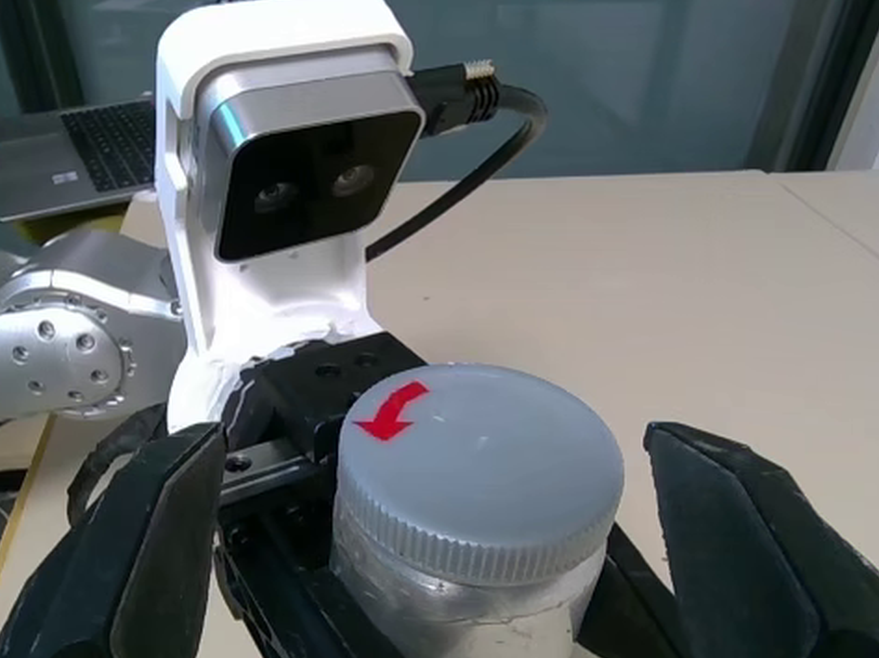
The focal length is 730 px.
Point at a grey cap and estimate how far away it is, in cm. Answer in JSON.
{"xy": [482, 476], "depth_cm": 12.2}
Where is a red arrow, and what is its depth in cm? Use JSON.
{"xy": [385, 424], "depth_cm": 13.2}
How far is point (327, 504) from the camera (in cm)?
15.8
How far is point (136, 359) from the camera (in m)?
0.231
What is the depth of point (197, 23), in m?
0.132
